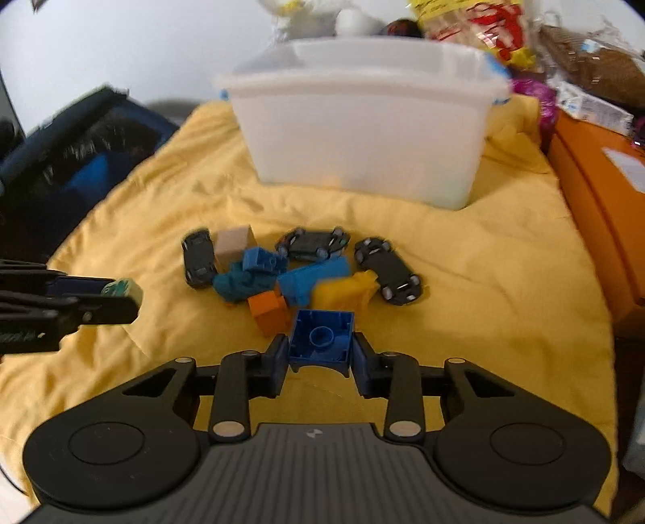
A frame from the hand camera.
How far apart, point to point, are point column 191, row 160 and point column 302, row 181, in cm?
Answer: 20.7
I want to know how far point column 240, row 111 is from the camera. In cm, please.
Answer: 26.9
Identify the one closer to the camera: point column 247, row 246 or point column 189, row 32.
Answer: point column 247, row 246
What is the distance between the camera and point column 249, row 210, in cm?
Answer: 29.7
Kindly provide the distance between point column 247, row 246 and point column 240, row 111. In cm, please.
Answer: 14.7
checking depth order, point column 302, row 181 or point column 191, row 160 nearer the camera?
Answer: point column 302, row 181
